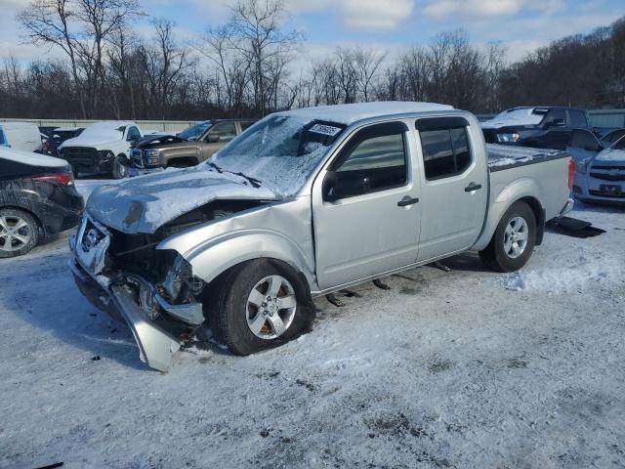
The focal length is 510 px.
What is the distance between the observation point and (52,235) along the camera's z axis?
7.48 metres

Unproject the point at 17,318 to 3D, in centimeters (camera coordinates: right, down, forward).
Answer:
(-268, 76, 462)

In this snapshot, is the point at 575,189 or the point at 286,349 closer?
the point at 286,349

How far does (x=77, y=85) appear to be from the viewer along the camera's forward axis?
135 feet

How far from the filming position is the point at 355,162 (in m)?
4.19

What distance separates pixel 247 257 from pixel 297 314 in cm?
67

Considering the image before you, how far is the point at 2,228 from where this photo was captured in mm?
6727

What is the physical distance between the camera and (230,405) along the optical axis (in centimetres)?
319

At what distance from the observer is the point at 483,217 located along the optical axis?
5113mm

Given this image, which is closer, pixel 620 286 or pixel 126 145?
pixel 620 286

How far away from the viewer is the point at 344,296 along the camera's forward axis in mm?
4965

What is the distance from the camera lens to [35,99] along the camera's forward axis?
44219 mm

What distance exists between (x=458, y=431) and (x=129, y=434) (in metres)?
1.88

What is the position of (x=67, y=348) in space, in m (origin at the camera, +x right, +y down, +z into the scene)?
(-1.93, 0.90, 4.00)

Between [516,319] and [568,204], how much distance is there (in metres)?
2.54

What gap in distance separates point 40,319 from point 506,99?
61.1 metres

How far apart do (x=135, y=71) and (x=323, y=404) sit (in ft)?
152

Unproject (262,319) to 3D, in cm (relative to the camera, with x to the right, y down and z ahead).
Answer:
(-37, 63, 374)

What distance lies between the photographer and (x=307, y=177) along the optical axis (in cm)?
399

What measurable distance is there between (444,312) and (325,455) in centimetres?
223

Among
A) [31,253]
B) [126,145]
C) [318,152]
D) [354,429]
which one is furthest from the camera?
[126,145]

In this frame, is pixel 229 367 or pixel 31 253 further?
pixel 31 253

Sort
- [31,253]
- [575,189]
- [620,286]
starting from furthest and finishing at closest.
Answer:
[575,189] → [31,253] → [620,286]
